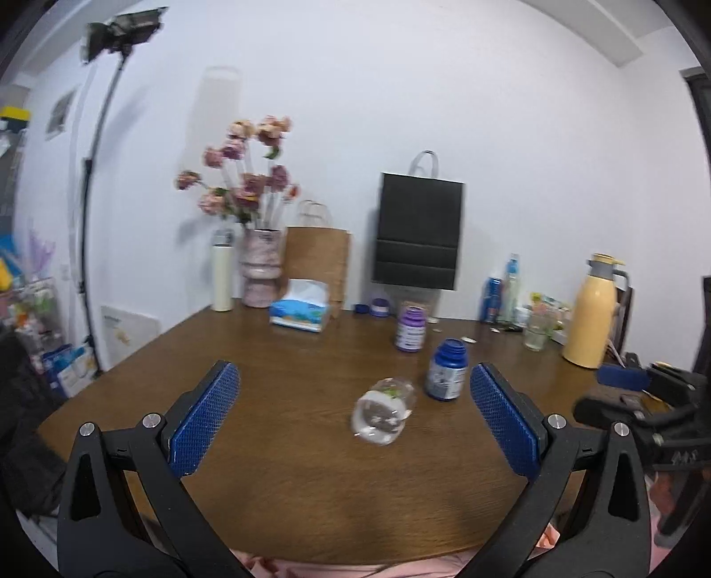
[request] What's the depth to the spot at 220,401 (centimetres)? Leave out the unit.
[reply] 8.8
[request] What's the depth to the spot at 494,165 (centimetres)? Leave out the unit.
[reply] 84.9
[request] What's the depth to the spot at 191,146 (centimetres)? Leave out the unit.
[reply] 81.2
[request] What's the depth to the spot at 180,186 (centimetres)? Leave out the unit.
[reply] 67.5
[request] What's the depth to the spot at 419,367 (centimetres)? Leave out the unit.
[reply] 55.2
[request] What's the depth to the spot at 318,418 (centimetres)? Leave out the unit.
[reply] 35.6
